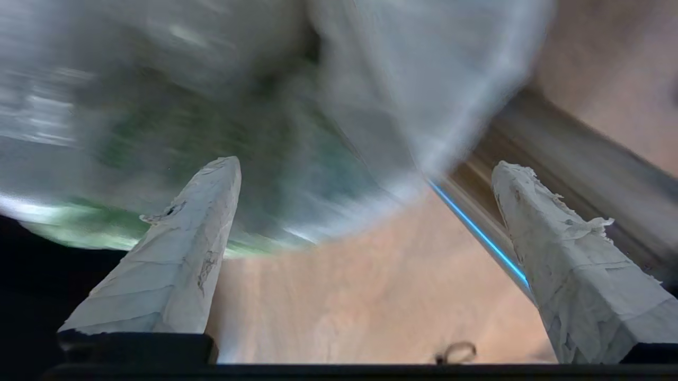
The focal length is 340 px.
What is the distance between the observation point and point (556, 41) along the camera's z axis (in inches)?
18.67

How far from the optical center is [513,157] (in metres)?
0.465

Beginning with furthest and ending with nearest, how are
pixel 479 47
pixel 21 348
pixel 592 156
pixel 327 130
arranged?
pixel 592 156 > pixel 21 348 > pixel 327 130 > pixel 479 47

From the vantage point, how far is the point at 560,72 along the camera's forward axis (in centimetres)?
50.9

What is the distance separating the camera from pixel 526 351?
4.031 ft

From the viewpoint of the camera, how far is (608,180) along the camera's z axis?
38.5cm

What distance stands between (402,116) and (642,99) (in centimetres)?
70.3

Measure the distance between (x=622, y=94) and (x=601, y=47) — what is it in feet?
0.420

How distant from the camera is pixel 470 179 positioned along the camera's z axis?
0.514m

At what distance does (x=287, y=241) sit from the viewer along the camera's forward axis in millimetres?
159

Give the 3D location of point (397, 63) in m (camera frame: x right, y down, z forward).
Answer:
(0.022, -0.049, 0.131)

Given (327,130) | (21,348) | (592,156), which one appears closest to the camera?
(327,130)

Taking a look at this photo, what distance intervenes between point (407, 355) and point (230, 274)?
63.6 centimetres

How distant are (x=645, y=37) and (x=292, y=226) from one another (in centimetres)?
66.0

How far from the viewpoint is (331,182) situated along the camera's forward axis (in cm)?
15.8

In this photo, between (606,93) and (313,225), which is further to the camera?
(606,93)

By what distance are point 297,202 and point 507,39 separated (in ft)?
0.346

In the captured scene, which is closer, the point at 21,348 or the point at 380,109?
the point at 380,109

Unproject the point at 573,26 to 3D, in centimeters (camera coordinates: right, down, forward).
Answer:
(32.1, -22.7, 46.7)

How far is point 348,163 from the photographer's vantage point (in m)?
0.159

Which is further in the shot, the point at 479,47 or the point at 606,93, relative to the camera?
the point at 606,93

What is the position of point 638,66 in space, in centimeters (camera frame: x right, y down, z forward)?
(48.6, -20.3, 55.4)
